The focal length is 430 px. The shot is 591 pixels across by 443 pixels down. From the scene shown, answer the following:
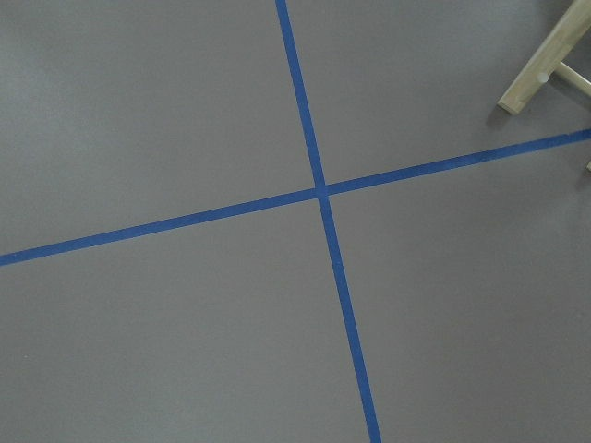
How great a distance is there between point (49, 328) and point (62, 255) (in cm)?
7.2

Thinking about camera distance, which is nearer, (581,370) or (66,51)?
(581,370)

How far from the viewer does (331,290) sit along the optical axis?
0.407 m

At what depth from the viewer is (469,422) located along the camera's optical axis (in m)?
0.396

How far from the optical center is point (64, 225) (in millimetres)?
422

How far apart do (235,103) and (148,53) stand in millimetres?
102

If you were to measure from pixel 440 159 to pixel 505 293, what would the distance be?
0.139 meters

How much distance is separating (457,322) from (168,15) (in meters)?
0.410

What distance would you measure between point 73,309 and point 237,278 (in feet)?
0.540

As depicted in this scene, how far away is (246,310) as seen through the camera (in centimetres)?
41.0

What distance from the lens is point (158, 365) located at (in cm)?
41.2

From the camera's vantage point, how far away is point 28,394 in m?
0.417

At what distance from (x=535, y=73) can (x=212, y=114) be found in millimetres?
301

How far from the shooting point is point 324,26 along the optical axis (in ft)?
1.371

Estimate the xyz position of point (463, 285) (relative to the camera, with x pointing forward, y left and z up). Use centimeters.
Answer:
(40.2, -15.7, -5.9)

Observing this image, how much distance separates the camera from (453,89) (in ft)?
1.344

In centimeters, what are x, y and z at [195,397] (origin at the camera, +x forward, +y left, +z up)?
(40.9, 9.6, -16.6)

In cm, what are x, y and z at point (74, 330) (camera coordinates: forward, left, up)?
(41.7, 21.6, -10.5)

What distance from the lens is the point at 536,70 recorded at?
38.6 cm
